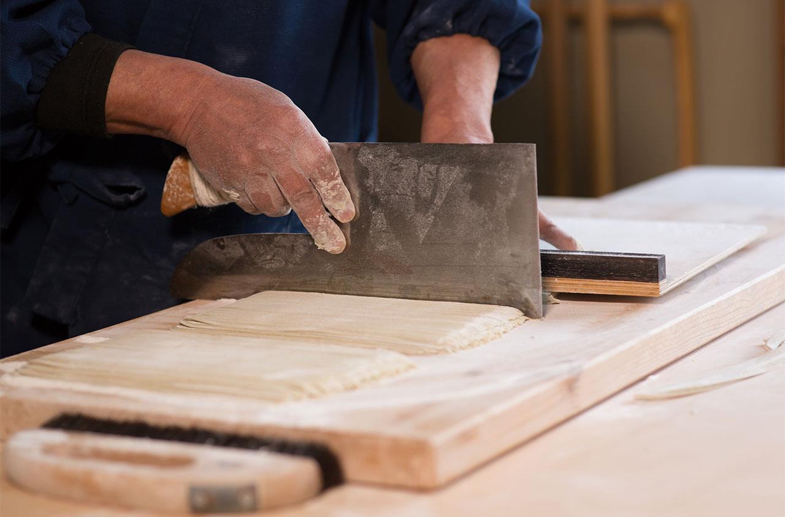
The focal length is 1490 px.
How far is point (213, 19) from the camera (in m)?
1.41
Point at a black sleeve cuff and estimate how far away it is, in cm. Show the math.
Position in the image: (80, 87)
Endpoints: (61, 129), (103, 38)
Size in pixels = sqrt((103 - 61)**2 + (129 - 38)**2) = 100 px
Actual size ~ 8.6 cm
Depth = focal length * actual size / size in pixels = 1490 * 8.6 / 100 = 128.1 cm
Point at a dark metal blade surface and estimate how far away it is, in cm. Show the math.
Position in the image: (400, 232)
Endpoints: (174, 272), (535, 206)
Size in pixels = sqrt((535 - 174)**2 + (272 - 206)**2) = 367 px
Actual size ~ 30.2 cm
Depth = focal length * actual size / size in pixels = 1490 * 30.2 / 367 = 122.6 cm
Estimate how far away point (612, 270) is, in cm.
125.2
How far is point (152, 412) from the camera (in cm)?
102.4
